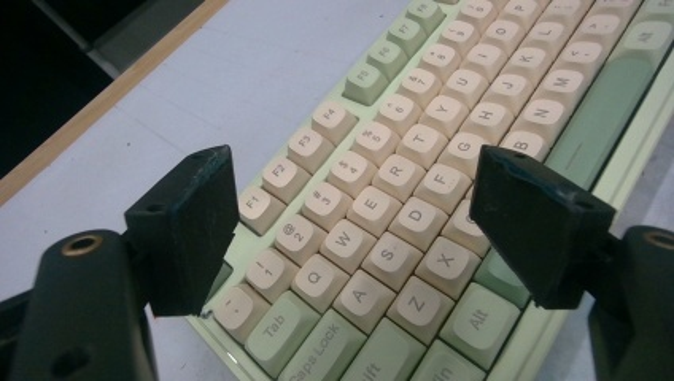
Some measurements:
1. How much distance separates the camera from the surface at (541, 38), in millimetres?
162
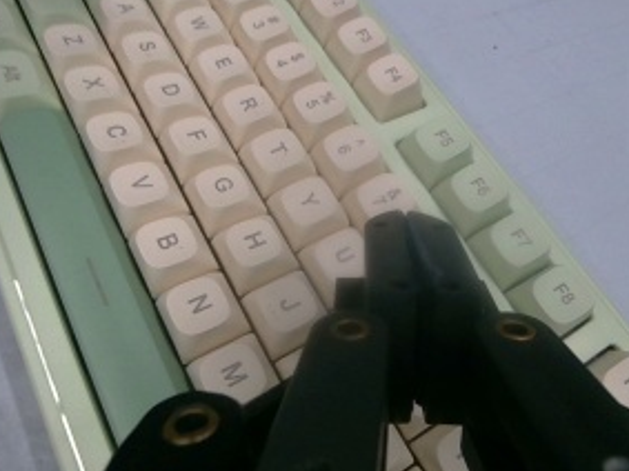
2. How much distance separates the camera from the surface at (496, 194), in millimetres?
135
